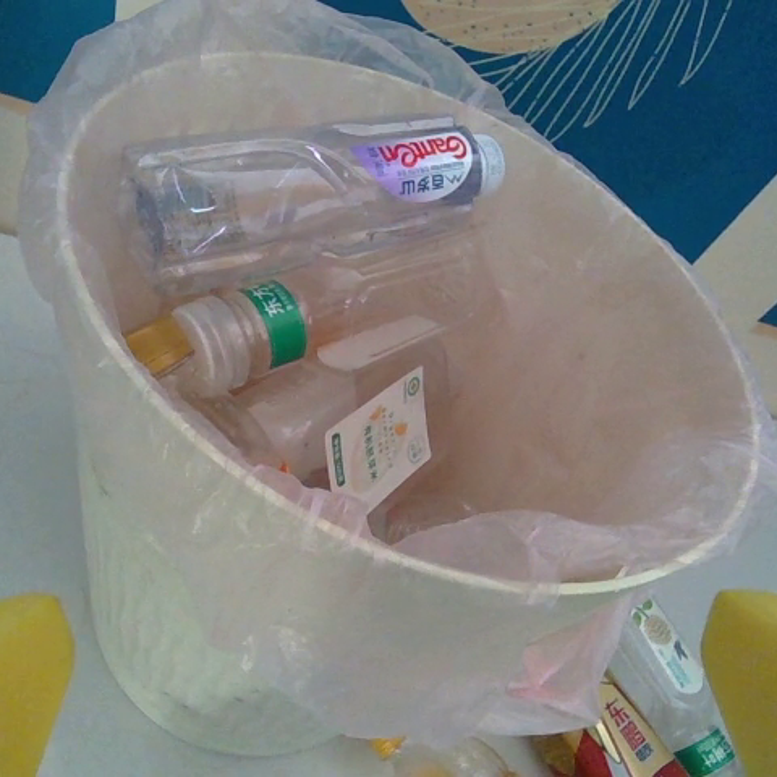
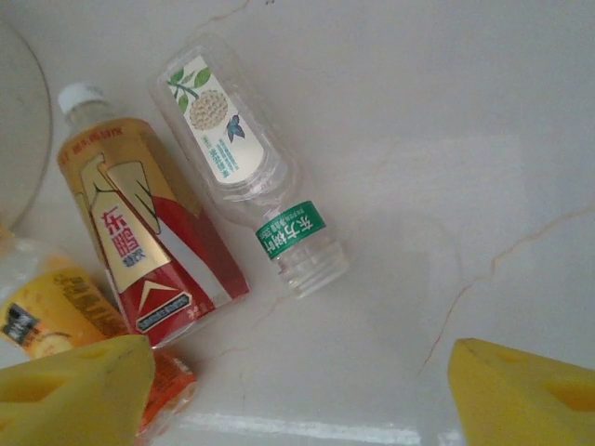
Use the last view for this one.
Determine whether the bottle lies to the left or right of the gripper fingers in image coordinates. left
